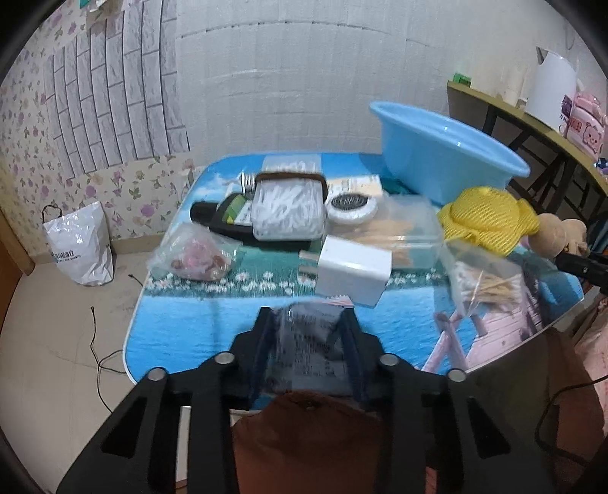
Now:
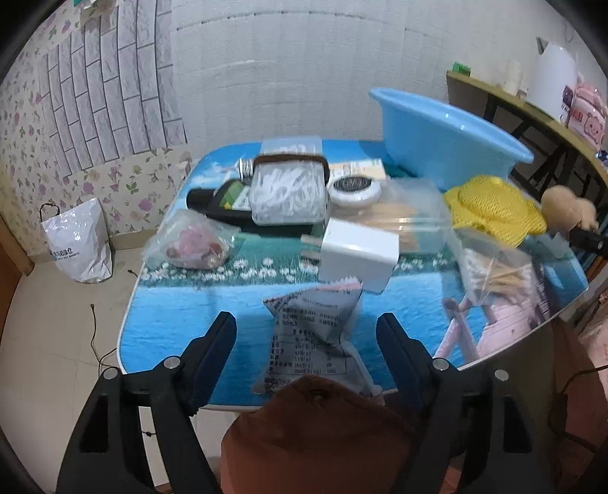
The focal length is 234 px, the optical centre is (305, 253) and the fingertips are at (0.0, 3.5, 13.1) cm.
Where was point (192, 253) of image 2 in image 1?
[196, 265]
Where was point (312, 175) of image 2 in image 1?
[311, 193]
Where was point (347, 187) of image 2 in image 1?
[344, 205]
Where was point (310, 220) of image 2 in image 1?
[308, 237]
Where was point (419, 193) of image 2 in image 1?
[413, 210]
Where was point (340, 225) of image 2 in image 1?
[336, 243]
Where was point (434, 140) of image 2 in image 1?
[431, 155]
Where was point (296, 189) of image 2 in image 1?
[295, 206]
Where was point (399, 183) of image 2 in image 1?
[395, 200]
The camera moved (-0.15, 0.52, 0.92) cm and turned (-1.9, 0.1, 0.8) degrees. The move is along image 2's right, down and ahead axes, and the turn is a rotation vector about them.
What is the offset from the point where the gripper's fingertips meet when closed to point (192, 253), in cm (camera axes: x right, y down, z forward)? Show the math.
Match in image 1: (196, 265)
Lens distortion: small
Corrected for the turn = (196, 265) rotated by (1.9, -0.1, -0.8) degrees = (196, 259)
Parallax in y = 259 − 253 = 6 px, too small to triangulate
Estimated depth ≈ 15.8 cm
Right of the camera ≈ -8.3 cm
Down from the camera ≈ 0.0 cm
From the fingertips = (right, down, depth) − fingertips = (-8.3, 0.0, 15.8) − (0.0, 3.5, 13.1) = (-8.3, -3.5, 2.7) cm
Is that point where the fingertips would close? no
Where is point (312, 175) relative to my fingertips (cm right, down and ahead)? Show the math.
Match in image 1: (311, 193)
Lens distortion: too large to triangulate
Estimated depth ≈ 16.0 cm
Right of the camera ≈ 0.5 cm
Down from the camera ≈ -5.6 cm
From the fingertips = (right, down, depth) − fingertips = (0.5, -5.6, 16.0) − (0.0, 3.5, 13.1) = (0.5, -9.1, 2.9) cm
Is that point where the fingertips would close? no
